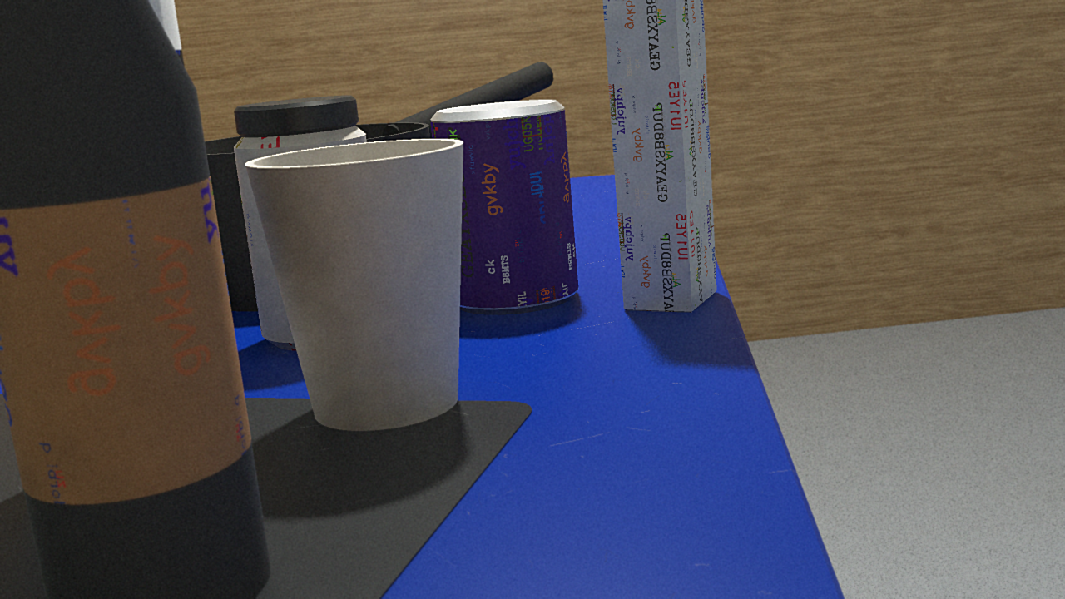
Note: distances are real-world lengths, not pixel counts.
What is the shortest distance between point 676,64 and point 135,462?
34.7 centimetres

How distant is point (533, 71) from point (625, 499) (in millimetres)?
571

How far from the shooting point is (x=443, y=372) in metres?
0.433

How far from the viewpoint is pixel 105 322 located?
262mm

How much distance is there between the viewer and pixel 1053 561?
1822 mm

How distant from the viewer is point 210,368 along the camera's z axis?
28.2cm

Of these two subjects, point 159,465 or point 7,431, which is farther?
point 7,431

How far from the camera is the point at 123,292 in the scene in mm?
262

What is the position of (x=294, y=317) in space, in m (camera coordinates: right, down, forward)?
(-0.093, 0.007, 0.423)

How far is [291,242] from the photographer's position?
0.405 metres

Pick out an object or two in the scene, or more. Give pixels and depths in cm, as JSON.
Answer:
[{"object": "can", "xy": [513, 205], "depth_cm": 57.2}]

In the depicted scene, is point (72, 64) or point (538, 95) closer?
point (72, 64)

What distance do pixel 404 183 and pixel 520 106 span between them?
194 mm

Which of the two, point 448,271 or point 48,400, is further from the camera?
point 448,271

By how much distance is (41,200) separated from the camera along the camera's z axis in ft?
0.832

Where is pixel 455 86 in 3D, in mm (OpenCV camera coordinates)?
(-211, -586, 2975)

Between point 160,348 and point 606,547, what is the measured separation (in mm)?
136

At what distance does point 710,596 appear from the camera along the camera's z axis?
0.282 m
